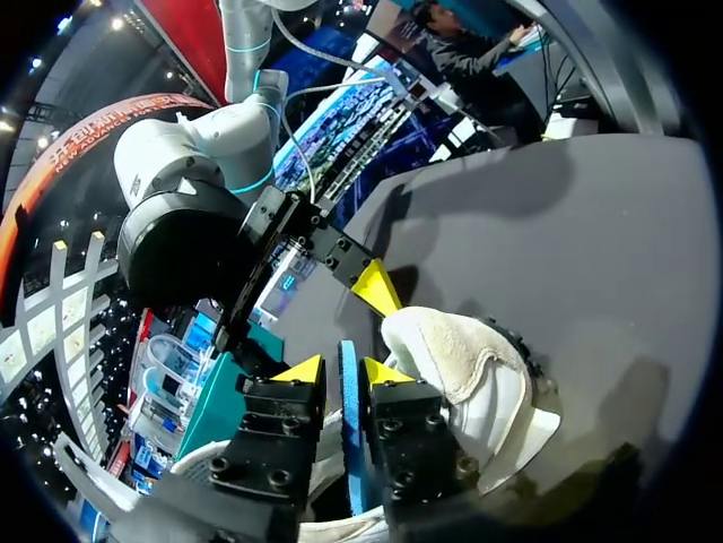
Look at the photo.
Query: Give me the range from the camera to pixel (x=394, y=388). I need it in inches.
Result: 3.0 inches
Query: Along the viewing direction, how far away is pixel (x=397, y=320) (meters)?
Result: 0.091 meters
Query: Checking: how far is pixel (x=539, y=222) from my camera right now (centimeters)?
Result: 17.6 centimeters
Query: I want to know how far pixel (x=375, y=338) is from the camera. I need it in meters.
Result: 0.306 meters
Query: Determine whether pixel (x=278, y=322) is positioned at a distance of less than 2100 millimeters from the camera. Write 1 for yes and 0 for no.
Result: 1
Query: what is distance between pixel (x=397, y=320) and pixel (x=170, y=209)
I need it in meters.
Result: 0.119 meters
